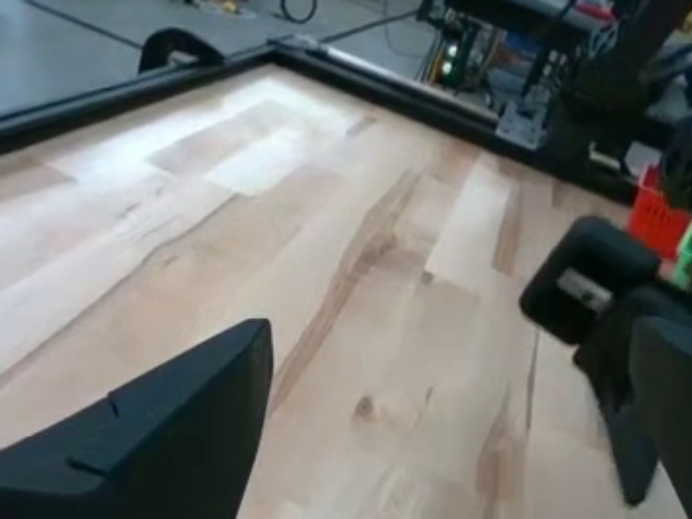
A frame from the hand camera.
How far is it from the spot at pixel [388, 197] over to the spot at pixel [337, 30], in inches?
152.3 in
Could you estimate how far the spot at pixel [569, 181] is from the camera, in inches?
27.6 in
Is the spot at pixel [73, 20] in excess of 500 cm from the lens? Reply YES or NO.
NO
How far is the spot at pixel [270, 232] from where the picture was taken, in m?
0.429 m
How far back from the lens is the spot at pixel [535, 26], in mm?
995 mm
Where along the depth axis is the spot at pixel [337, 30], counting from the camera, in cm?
411.9 cm
